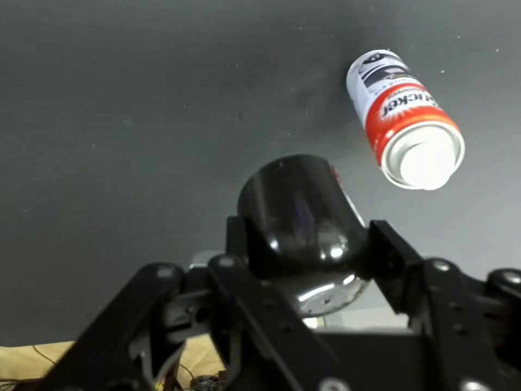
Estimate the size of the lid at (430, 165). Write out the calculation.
True size ~ 3.6 cm
Endpoints: (400, 162), (455, 169)
Size in the image = sqrt((455 - 400)**2 + (169 - 162)**2) = 55 px
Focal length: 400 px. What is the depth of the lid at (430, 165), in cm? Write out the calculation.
Depth = focal length * true size / size in the image = 400 * 3.6 / 55 = 26.2 cm
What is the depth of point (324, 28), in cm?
35.4
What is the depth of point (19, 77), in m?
0.397
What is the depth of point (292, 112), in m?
0.405
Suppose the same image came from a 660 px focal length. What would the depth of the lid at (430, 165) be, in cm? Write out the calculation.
Depth = focal length * true size / size in the image = 660 * 3.6 / 55 = 43.2 cm
